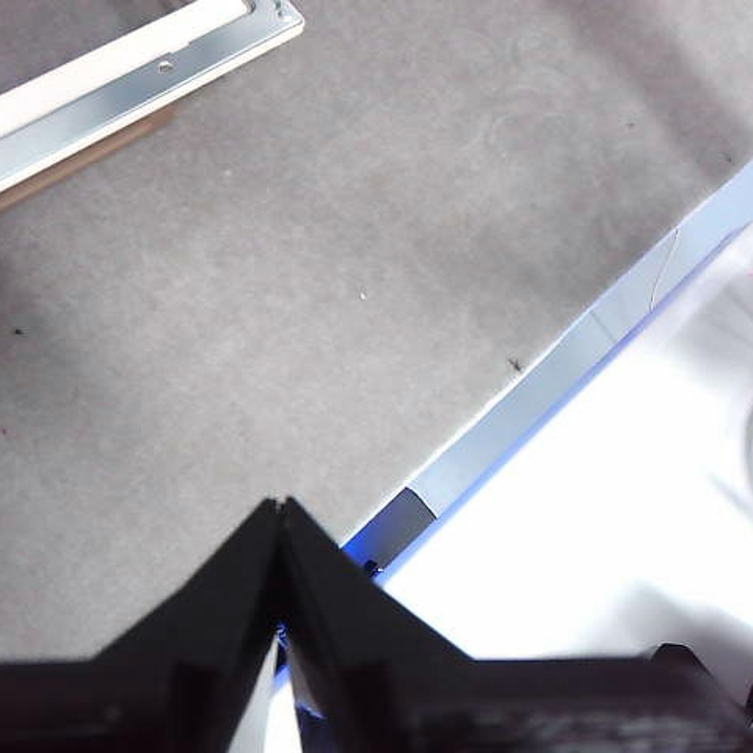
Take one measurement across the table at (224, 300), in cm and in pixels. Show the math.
Actual size ≈ 23.8 cm
Endpoints: (134, 144), (354, 525)
Size in the image = √((354 - 134)² + (525 - 144)²) = 440 px
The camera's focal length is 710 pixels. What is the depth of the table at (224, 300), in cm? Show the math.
Depth = focal length · actual size / size in the image = 710 · 23.8 / 440 = 38.4 cm
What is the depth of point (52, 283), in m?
0.36
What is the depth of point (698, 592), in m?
0.41
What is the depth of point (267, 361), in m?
0.38
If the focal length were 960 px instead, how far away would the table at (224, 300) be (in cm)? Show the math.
Depth = focal length · actual size / size in the image = 960 · 23.8 / 440 = 51.9 cm
